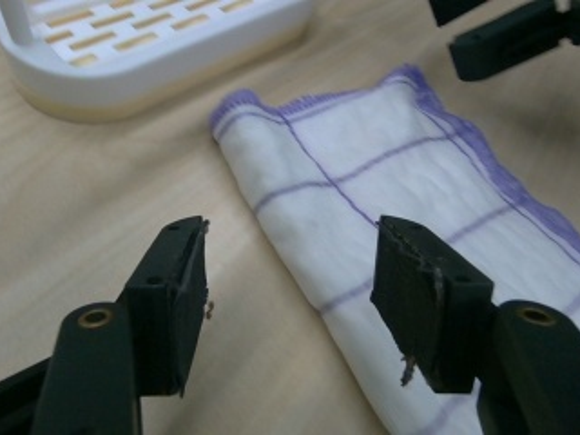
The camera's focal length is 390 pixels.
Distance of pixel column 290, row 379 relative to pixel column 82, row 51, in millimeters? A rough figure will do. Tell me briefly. About 156 mm apart.
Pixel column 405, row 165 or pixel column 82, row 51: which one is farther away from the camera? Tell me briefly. Pixel column 405, row 165 is deeper.
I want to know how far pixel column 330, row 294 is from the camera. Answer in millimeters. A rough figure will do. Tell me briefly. Around 146 mm.
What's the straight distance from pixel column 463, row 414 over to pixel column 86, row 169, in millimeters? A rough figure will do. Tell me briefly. ~163 mm
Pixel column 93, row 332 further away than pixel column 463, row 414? no
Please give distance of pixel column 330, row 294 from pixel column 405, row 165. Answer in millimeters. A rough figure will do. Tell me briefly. About 80 mm, straight-line.
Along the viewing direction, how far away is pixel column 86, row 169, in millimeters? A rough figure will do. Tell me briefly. Estimated at 147 mm.
